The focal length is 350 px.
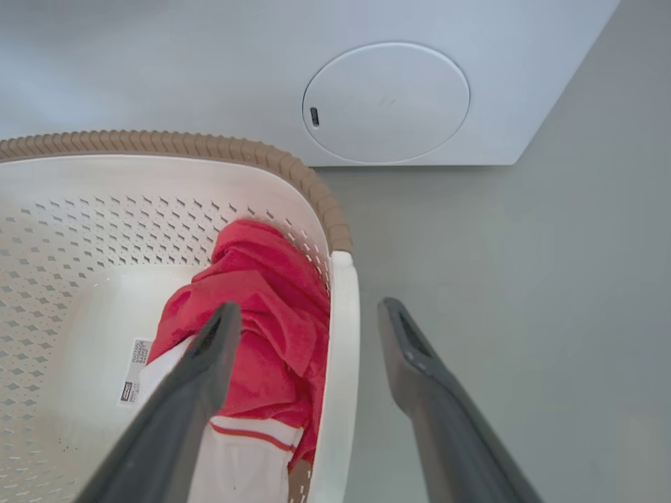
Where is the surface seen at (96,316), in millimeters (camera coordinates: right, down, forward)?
(-202, 54, 269)

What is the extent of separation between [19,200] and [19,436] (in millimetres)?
170

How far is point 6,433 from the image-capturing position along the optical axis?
0.684 feet

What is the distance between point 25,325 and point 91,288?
0.178 feet

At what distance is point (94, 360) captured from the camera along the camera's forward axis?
25.3 cm

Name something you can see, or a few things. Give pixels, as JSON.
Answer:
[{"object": "white appliance", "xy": [206, 70]}, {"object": "round door", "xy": [386, 104]}]

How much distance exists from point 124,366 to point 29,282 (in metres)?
0.097

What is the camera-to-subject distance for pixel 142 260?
0.905ft

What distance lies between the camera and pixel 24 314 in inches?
9.32

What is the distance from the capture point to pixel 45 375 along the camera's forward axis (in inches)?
9.58

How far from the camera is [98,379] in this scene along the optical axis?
0.808ft

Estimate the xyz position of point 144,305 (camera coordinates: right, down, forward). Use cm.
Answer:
(-16.0, 4.5, 27.1)

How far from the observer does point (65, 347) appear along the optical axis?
0.256 m

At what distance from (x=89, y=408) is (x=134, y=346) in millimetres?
56

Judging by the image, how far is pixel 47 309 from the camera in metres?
0.252
